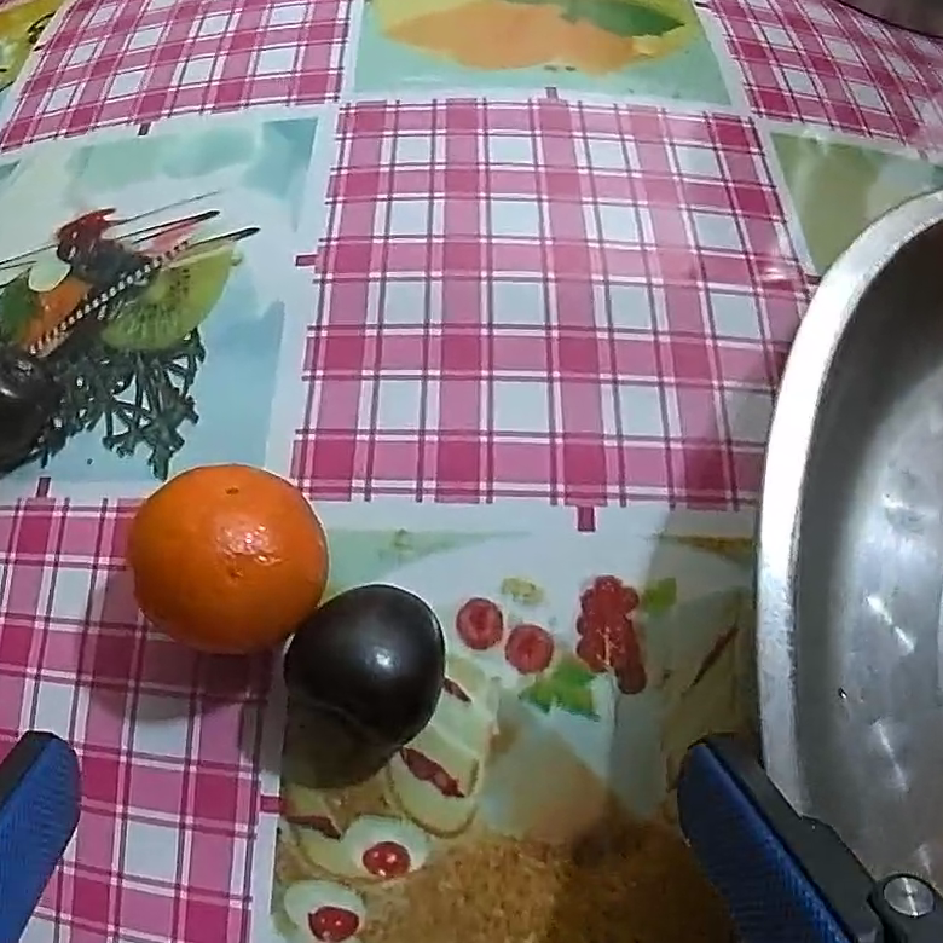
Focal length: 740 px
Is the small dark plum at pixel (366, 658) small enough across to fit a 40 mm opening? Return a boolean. True
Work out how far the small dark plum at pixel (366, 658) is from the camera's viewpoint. Along the camera's viewing axis, the small dark plum at pixel (366, 658) is 12.2 cm out.
